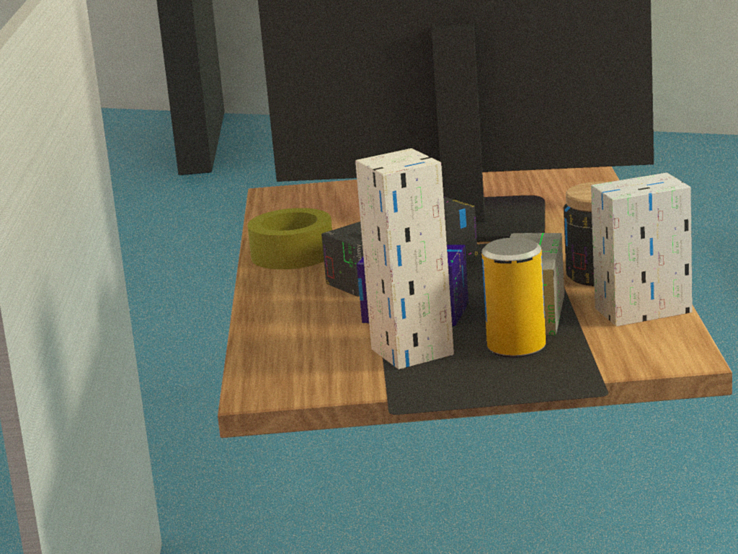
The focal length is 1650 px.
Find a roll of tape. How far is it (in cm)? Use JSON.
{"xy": [288, 238], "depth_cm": 216.6}
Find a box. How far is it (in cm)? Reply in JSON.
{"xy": [642, 248], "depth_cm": 188.6}
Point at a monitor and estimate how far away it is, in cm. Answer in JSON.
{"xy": [460, 91], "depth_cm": 220.4}
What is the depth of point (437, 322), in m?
1.847
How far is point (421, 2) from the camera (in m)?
2.193
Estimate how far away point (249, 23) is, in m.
5.283
